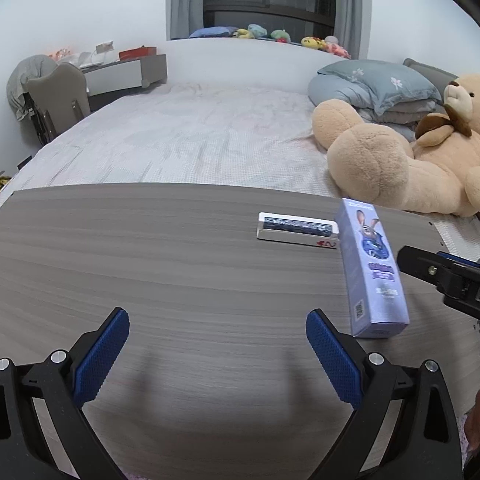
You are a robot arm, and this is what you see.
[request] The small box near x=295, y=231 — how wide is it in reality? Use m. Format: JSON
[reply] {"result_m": 0.028}
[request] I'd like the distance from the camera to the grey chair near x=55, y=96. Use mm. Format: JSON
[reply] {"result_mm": 843}
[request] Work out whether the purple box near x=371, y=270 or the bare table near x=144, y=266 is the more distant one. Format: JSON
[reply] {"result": "bare table"}
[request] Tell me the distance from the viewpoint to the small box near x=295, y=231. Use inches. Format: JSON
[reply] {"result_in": 8.5}
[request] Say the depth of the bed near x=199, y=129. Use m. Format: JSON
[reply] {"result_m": 0.661}
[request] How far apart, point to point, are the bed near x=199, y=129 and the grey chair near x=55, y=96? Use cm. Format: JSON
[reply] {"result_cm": 104.2}
